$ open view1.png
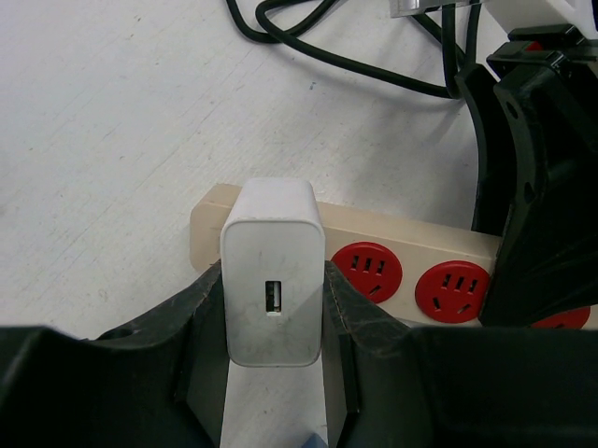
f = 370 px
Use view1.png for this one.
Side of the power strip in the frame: right.
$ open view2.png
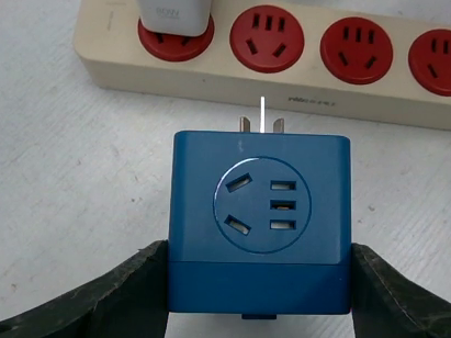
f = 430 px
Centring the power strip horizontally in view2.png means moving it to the left.
